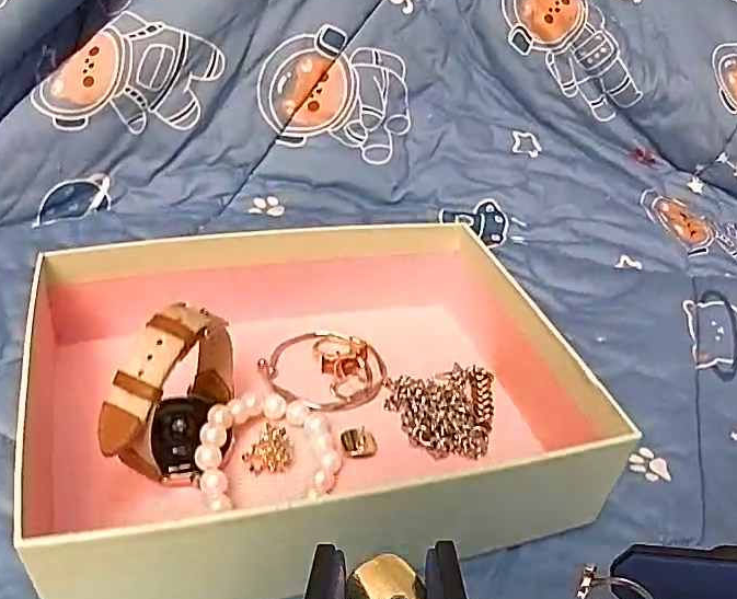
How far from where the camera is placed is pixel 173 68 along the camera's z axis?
14.67 inches

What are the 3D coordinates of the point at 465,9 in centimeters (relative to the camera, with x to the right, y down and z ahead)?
(6.9, -21.6, 46.0)

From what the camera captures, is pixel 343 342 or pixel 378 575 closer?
pixel 378 575

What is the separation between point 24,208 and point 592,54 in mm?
413

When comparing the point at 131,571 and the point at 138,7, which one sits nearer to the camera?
the point at 131,571

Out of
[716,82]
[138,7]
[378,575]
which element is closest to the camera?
[378,575]

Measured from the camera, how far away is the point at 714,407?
0.306m

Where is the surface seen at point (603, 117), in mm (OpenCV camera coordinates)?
(182, -147, 492)

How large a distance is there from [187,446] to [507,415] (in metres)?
0.135

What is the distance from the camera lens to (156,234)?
0.368 m

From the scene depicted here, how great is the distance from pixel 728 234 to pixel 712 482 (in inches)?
11.19

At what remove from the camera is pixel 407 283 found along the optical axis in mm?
332

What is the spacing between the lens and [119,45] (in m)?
0.360

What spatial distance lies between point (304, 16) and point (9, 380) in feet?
0.924

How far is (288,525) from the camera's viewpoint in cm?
17.4

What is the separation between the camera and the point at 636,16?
501 mm

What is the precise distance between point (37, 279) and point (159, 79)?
0.179 meters

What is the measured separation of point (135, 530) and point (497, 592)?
120 millimetres

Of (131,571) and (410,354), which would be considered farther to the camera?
(410,354)

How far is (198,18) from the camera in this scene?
14.53 inches

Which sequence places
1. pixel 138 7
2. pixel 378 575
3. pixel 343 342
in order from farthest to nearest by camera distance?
pixel 138 7
pixel 343 342
pixel 378 575

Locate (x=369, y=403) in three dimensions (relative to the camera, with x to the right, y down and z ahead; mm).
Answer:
(0, 44, 280)

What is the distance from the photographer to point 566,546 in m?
0.226
